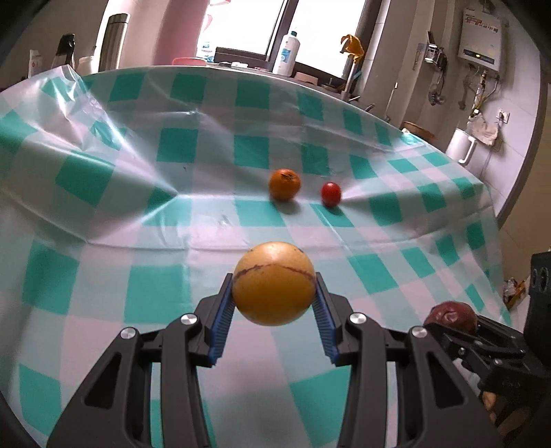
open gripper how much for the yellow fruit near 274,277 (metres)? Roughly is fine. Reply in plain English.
Best guess: 0.04 meters.

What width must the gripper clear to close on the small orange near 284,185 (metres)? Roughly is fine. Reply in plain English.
It measures about 0.04 meters.

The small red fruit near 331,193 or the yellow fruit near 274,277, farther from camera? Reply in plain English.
The more distant is the small red fruit.

